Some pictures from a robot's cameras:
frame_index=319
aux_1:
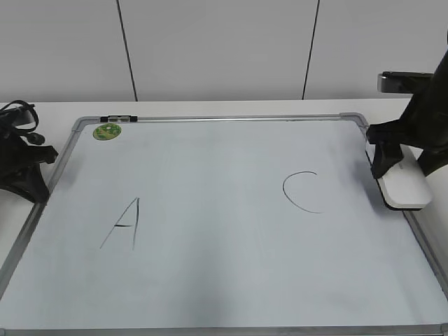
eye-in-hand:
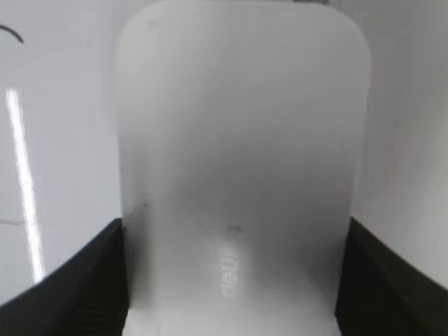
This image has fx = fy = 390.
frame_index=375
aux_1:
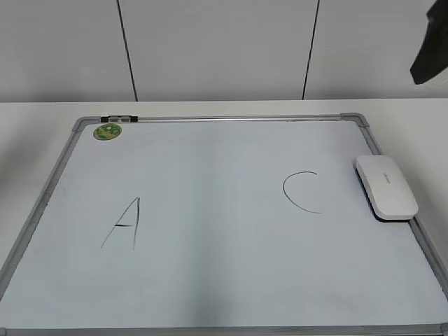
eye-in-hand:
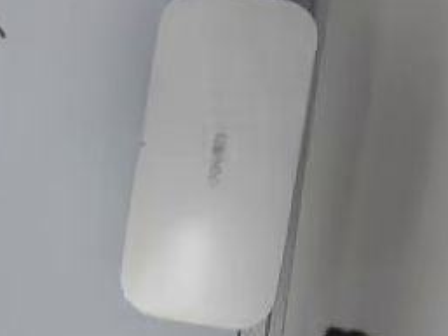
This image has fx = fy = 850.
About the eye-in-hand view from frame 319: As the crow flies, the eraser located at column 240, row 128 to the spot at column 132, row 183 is 32mm.
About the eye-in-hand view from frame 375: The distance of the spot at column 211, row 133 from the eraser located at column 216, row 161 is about 11mm.
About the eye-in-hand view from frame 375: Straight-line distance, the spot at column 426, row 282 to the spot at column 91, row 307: 139mm.
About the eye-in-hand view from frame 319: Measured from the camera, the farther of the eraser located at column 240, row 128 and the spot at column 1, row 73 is the spot at column 1, row 73.
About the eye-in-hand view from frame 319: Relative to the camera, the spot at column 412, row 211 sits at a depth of 183mm.
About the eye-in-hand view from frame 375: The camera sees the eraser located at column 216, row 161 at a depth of 345mm.
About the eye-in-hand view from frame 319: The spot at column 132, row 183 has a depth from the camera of 101mm.
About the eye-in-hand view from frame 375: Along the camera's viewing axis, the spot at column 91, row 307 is 355mm out.
